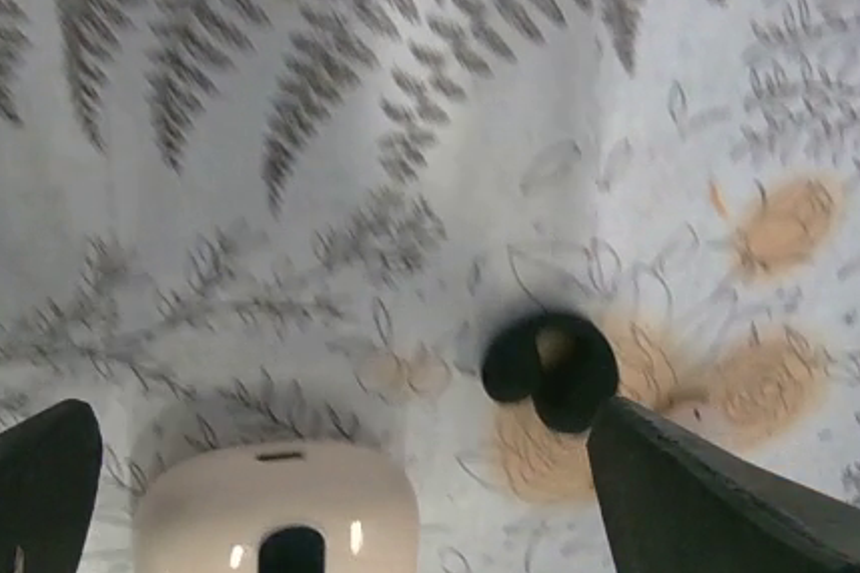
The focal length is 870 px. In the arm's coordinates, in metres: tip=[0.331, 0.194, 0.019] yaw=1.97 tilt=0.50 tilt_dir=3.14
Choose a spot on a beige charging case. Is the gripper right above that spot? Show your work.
Beige charging case: at (273, 523)
Going straight down, the gripper lands at: (325, 373)
Offset right in the picture ≈ -0.013 m
Offset up in the picture ≈ -0.016 m
Picture right, in the arm's axes = (cos(yaw), sin(yaw)) = (cos(1.97), sin(1.97)) = (-0.389, 0.921)
Picture up, in the arm's axes = (-sin(yaw), cos(yaw)) = (-0.921, -0.389)
Move = offset right × picture right + offset up × picture up = -0.013 × (-0.389, 0.921) + (-0.016) × (-0.921, -0.389) = (0.020, -0.006) m
Goal = tip + move = (0.331, 0.194) + (0.020, -0.006) = (0.351, 0.188) m
Length of the move = √(0.020² + (-0.006)²) = 0.021 m
Lined up (within 0.02 m)? 0.021 ≥ 0.02, so no
